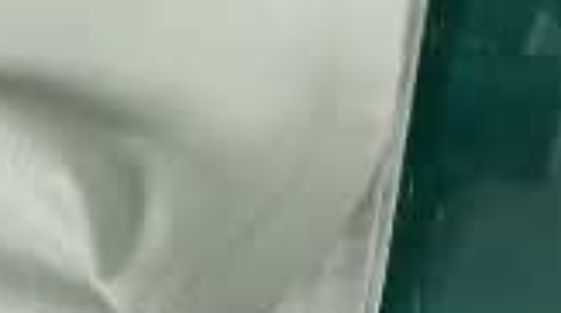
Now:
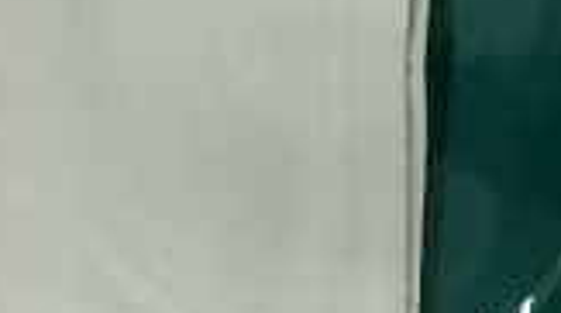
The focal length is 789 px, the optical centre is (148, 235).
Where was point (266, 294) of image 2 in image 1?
out of view
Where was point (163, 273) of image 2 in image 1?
out of view
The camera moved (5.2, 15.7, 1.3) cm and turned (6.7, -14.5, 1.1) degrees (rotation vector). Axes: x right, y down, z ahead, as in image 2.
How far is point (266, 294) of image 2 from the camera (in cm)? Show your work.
Same point in image 1: out of view, so can't triangulate
Estimated depth: about 24.7 cm
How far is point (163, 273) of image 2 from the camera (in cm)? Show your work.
Same point in image 1: out of view, so can't triangulate
Estimated depth: about 26.1 cm
